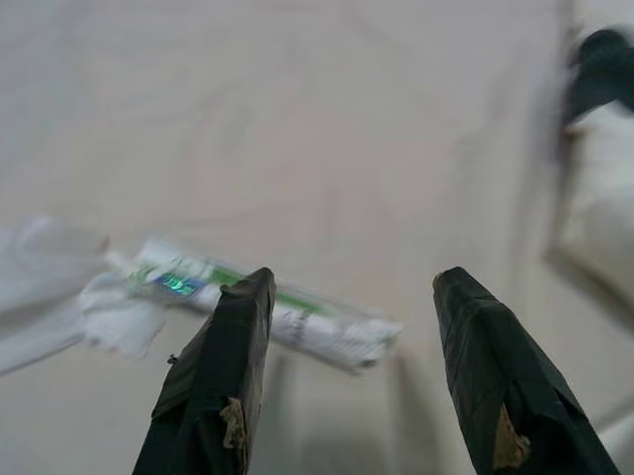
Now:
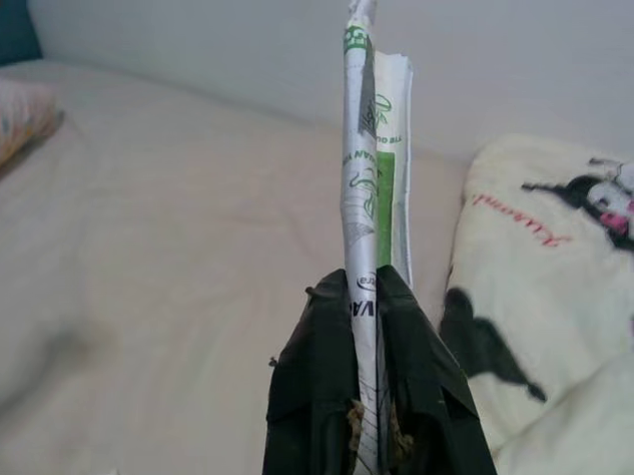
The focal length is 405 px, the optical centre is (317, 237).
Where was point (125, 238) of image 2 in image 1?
[131, 17]
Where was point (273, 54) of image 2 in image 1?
out of view
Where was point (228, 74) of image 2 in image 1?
out of view
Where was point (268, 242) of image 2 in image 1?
[316, 19]
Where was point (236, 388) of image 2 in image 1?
[291, 146]
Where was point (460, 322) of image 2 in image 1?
[616, 48]
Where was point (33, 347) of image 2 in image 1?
[16, 110]
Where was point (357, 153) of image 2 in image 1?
moved
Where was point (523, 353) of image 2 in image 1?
out of view
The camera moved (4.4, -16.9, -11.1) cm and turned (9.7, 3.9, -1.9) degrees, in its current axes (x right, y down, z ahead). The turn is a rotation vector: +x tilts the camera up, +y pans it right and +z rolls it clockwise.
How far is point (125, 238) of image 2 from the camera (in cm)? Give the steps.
Match in image 1: (131, 17)
Lens distortion: small
Corrected for the turn = (131, 17) rotated by (-9.7, -3.9, 1.9) degrees = (118, 88)
Parallax in y = 88 − 238 = -150 px
Pixels from centre = 88 − 237 = -149 px
Depth = (focal length × move down − pixels from centre × move ahead) ÷ parallax = (405 × (-16.9) − (-149) × (-11.1)) ÷ (-150) = (-6844.5 − 1653.9) ÷ (-150) = -8498.4 ÷ (-150) = 56.7 cm
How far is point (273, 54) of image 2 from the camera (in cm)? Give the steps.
Match in image 1: out of view, so can't triangulate
Depth ≈ 86.4 cm
